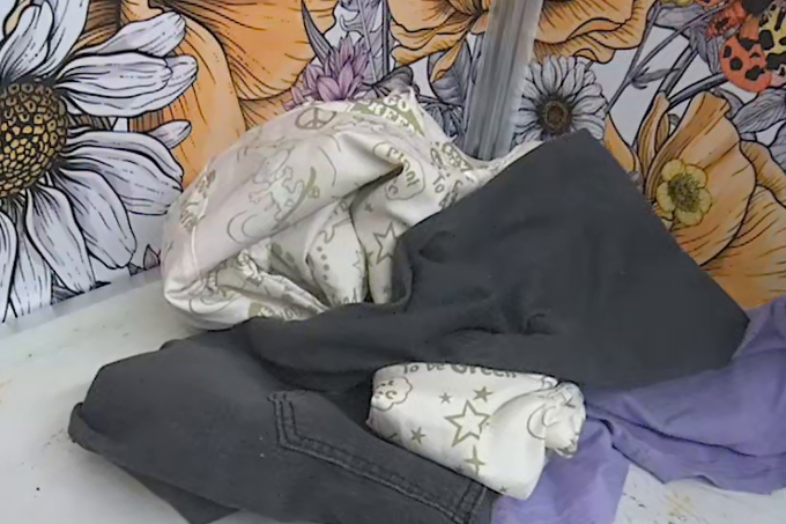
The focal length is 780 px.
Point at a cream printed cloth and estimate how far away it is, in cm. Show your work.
Location: (281, 235)
Edges: (210, 327), (417, 105)
Span in the image = √((417 − 210)² + (327 − 105)²) = 304 px
Real span ≈ 21.4 cm
Depth = focal length × real span / span in the image = 780 × 21.4 / 304 = 54.9 cm
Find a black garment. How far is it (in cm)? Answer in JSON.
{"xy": [543, 279], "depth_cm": 55.0}
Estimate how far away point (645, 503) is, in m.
0.529
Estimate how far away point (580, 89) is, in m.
0.852
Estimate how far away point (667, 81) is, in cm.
77.5
